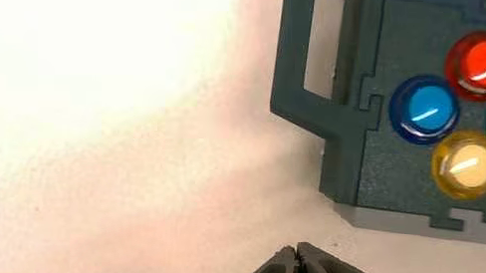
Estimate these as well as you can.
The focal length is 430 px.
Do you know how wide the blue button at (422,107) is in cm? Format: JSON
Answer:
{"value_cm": 3.1}
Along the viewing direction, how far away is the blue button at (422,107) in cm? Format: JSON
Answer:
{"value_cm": 20.0}
